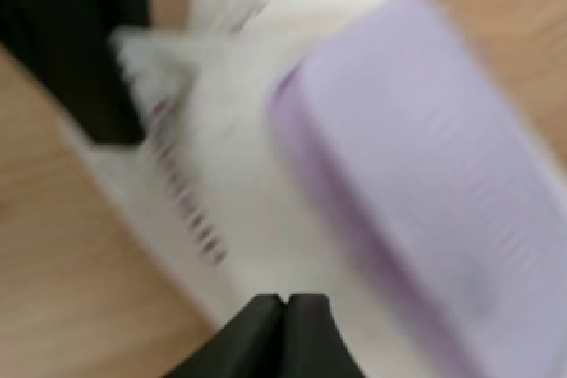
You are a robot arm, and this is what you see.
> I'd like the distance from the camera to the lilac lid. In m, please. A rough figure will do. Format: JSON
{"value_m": 0.18}
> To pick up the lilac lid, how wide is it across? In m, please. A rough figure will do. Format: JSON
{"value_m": 0.06}
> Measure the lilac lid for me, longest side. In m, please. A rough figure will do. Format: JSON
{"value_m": 0.12}
